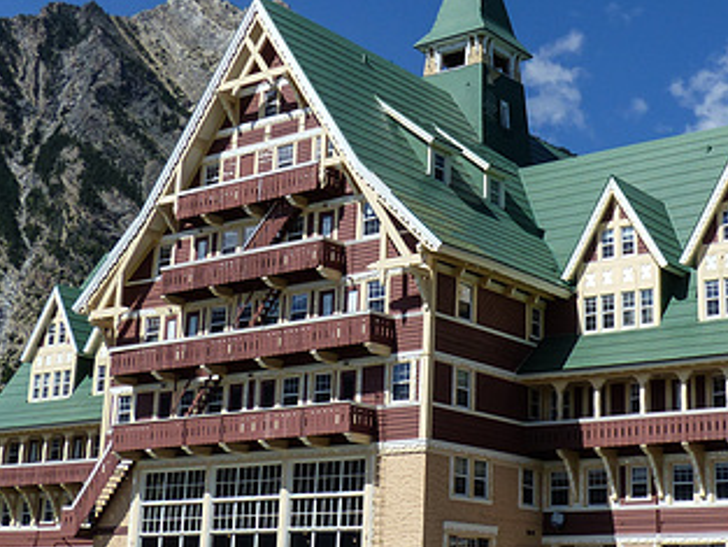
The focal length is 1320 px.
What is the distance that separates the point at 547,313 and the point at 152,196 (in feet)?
54.8

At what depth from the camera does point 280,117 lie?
52084 millimetres

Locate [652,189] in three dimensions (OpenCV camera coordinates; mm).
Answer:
(11750, -3405, 52969)

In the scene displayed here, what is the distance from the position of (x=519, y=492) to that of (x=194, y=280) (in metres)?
14.7

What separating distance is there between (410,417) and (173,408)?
12084 mm

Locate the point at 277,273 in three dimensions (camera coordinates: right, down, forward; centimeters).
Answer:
(-313, -1, 4868)

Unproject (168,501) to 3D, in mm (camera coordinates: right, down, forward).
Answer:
(-7378, 8637, 51124)

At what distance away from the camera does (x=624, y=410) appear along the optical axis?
4696 cm

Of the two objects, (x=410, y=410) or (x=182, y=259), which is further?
(x=182, y=259)

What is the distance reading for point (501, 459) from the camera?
47.4 meters

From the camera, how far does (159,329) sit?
2132 inches

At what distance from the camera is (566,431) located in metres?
47.0

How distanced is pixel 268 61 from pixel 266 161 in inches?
170

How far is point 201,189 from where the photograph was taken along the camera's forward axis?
52.5m

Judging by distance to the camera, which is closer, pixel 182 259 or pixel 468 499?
pixel 468 499

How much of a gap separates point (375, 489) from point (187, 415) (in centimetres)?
950

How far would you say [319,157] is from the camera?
49839mm

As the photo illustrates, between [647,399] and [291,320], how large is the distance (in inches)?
530

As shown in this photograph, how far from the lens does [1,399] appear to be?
6942cm

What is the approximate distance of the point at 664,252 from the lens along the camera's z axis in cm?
4774
